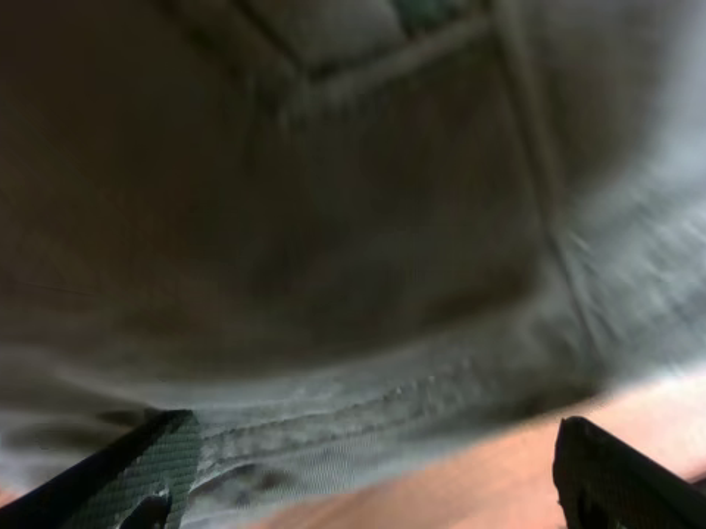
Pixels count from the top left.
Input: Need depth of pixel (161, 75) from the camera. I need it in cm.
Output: 8.9 centimetres
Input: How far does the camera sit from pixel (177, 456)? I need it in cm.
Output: 9.0 centimetres
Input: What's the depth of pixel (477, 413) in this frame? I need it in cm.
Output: 18.1 centimetres
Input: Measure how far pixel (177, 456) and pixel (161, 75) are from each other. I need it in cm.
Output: 7.0 centimetres
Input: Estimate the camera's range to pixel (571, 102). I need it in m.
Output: 0.103 metres
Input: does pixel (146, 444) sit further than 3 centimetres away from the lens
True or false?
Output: True
